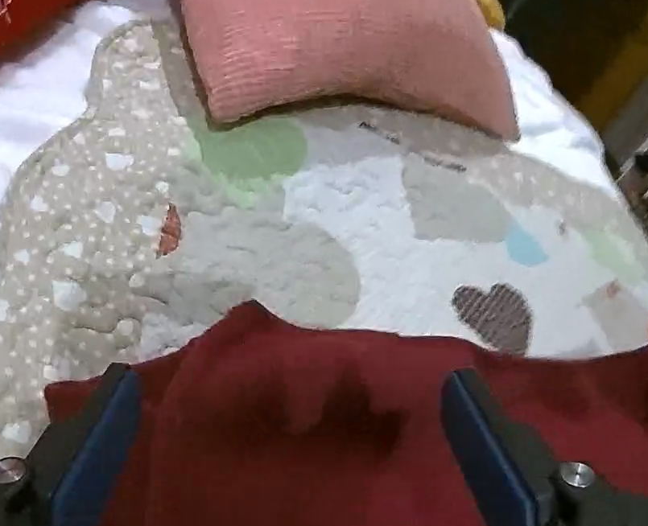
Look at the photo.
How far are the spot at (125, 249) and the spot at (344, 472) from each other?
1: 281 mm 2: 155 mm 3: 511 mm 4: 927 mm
2

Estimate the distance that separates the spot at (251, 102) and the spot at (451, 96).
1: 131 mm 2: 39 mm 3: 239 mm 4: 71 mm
3

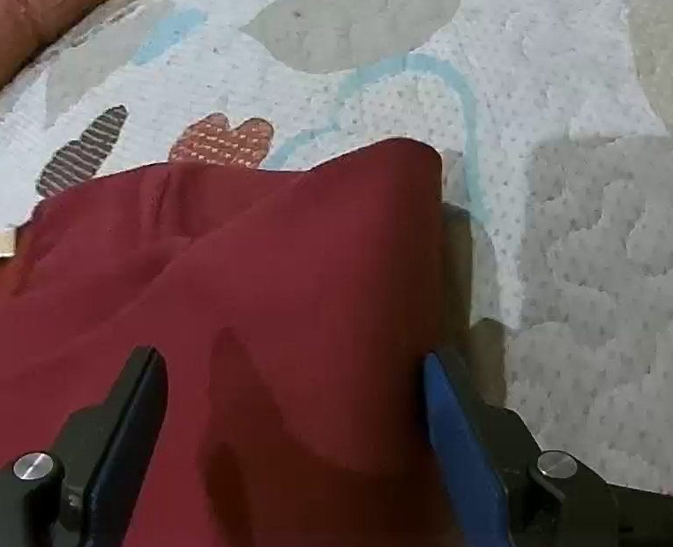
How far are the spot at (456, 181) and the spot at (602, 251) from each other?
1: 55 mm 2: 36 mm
1

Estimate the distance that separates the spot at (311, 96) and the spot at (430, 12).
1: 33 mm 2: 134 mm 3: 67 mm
3

